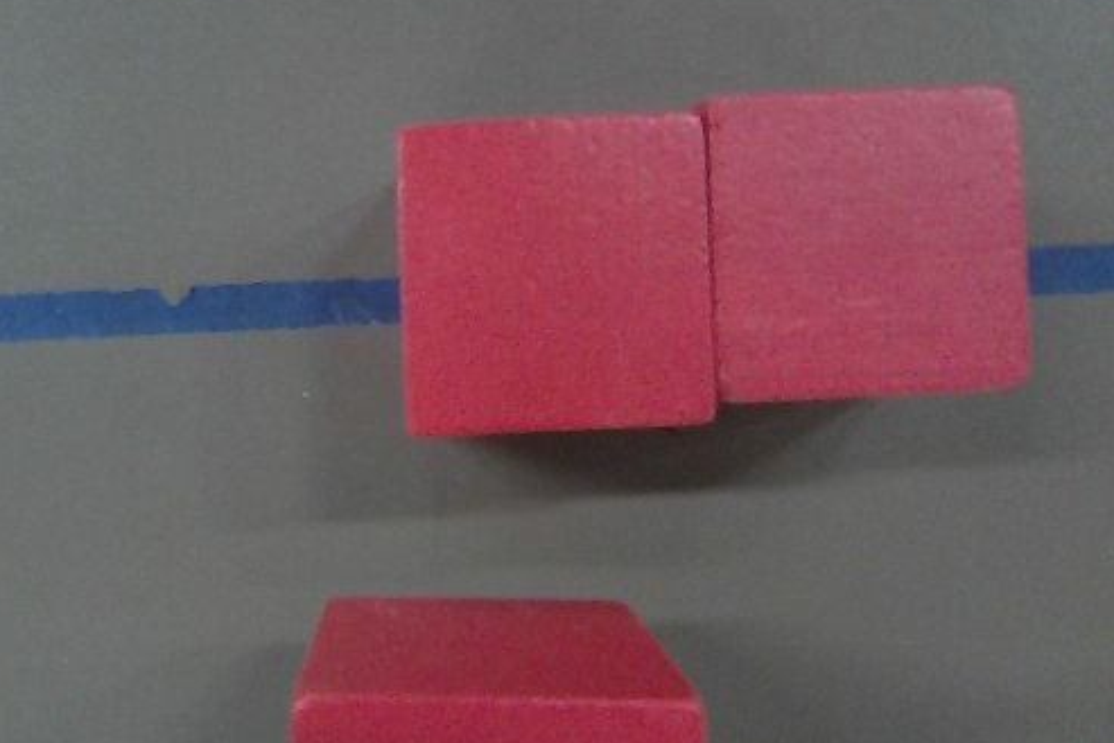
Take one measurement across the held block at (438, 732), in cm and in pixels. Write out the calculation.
Actual span ≈ 5.4 cm
Edges: (290, 732), (708, 732)
Span in pixels = 708 − 290 = 418 px
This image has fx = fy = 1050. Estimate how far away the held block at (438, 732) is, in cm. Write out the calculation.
Depth = focal length × actual span / span in pixels = 1050 × 5.4 / 418 = 13.6 cm
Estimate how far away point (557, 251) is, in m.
0.172
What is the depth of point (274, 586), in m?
0.218
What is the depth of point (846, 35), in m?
0.220
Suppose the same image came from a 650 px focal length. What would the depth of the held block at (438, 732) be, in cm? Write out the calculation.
Depth = focal length × actual span / span in pixels = 650 × 5.4 / 418 = 8.4 cm
